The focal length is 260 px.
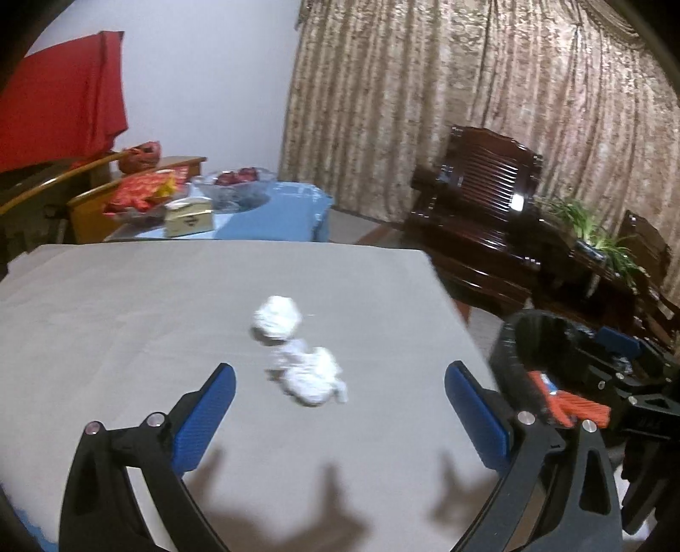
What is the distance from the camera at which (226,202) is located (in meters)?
0.65

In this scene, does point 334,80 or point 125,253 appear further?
point 334,80

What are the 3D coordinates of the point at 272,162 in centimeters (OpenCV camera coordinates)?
(-65.5, -123.3, 226.5)

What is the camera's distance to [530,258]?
1.07 meters

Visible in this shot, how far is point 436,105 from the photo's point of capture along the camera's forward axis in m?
1.51

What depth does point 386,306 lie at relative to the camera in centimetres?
39.7

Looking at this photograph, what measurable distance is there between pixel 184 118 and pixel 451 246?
185.6 cm

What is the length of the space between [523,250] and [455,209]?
622mm

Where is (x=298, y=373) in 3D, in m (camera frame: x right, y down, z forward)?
(-0.041, 0.082, 0.244)

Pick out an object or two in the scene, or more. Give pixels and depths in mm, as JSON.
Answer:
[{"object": "table", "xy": [128, 318], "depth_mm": 290}, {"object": "crumpled white tissues", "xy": [296, 353], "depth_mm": 253}]

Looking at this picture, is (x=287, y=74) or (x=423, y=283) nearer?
(x=423, y=283)

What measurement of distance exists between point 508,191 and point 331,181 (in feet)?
4.96

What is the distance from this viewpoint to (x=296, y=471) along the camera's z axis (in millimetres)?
185

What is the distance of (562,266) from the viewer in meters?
1.12

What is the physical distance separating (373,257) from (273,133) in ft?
7.24

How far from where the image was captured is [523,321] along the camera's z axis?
367mm

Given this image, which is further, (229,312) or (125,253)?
(125,253)

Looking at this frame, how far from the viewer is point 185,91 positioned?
3.642 feet
